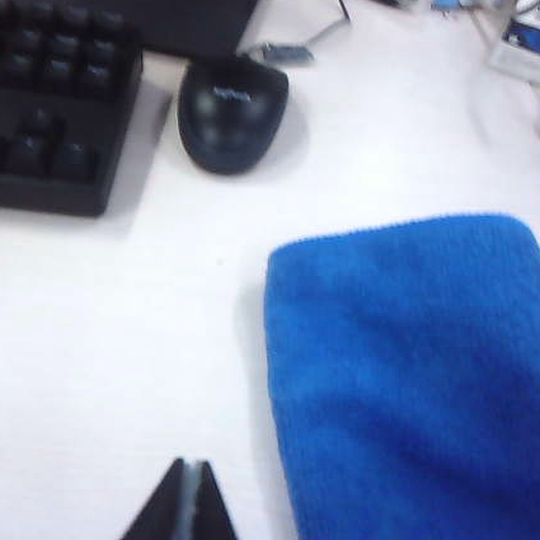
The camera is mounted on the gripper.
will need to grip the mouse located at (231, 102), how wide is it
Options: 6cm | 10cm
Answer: 6cm
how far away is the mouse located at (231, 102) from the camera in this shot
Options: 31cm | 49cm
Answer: 31cm
